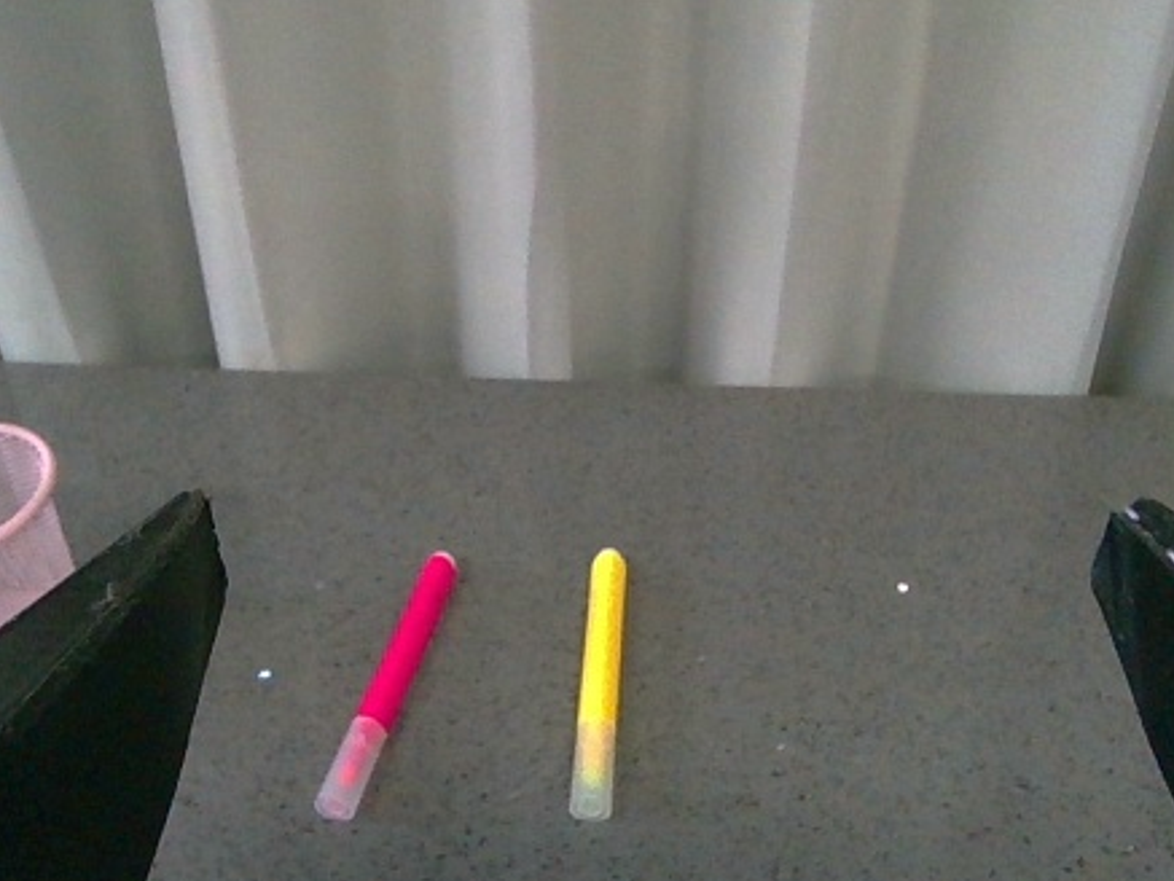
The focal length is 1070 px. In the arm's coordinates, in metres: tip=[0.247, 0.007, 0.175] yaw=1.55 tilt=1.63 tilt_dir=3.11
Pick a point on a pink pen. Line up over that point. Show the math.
Pink pen: pixel (347, 780)
Spot straight below the gripper: below the image
Error right in the image ≈ -0.093 m
Error up in the image ≈ 0.195 m
Image right, in the arm's axes = (cos(yaw), sin(yaw)) = (cos(1.55), sin(1.55)) = (0.021, 1.000)
Image up, in the arm's axes = (-sin(yaw), cos(yaw)) = (-1.000, 0.021)
Move = error right * image right + error up * image up = -0.093 * (0.021, 1.000) + 0.195 * (-1.000, 0.021) = (-0.197, -0.089) m
Goal = tip + move = (0.247, 0.007) + (-0.197, -0.089) = (0.050, -0.082) m
Length of the move = sqrt((-0.197)^2 + (-0.089)^2) = 0.216 m
Lined up before moving (within 0.02 m)? 0.216 >= 0.02, so no
